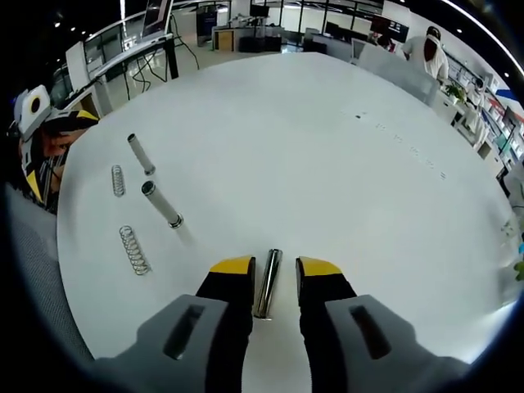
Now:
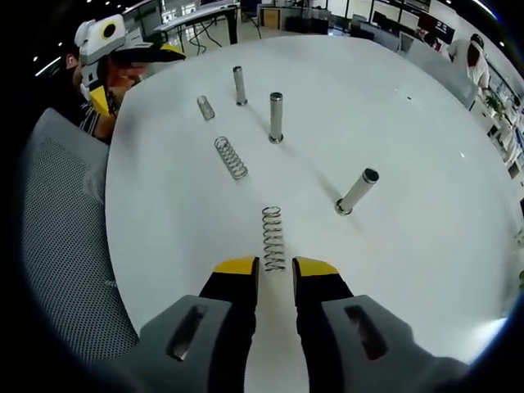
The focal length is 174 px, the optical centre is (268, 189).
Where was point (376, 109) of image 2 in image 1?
[315, 138]
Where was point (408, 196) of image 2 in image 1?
[353, 258]
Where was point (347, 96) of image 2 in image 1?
[279, 128]
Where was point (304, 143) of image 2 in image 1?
[212, 214]
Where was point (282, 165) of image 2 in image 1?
[186, 249]
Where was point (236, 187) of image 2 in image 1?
[145, 277]
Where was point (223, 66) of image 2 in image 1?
[152, 110]
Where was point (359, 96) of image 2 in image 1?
[295, 124]
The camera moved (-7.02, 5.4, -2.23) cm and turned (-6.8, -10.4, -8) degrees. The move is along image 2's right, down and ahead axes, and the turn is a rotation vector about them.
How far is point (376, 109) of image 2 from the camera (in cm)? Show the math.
In image 1: (315, 138)
Lens distortion: too large to triangulate
Depth by eye ≈ 26.1 cm
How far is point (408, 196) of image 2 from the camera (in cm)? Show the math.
In image 1: (353, 258)
Lens distortion: too large to triangulate
Depth by eye ≈ 16.0 cm
